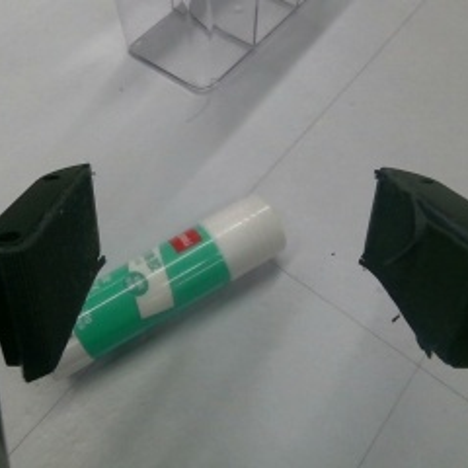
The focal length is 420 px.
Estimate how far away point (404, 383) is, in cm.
14.8
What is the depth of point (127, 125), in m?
0.21
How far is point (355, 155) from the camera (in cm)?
19.6
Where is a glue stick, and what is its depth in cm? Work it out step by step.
Location: (229, 244)
Edge pixels: (144, 254), (176, 310)
Apparent size = sqrt((176 - 144)^2 + (310 - 254)^2) = 64 px
Actual size: about 2.3 cm
Distance from the camera = focal length * actual size / apparent size = 420 * 2.3 / 64 = 15.1 cm
